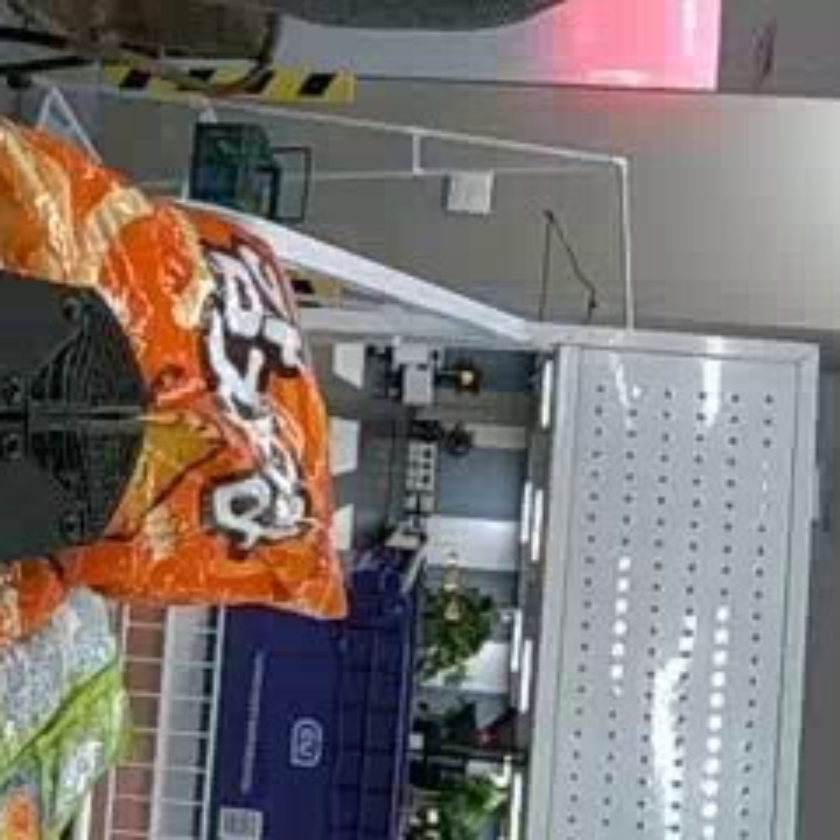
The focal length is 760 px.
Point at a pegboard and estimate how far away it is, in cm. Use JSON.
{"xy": [680, 530], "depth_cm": 56.3}
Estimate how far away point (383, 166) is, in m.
2.29
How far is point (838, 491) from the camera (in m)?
2.99
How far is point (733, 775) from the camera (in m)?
0.56
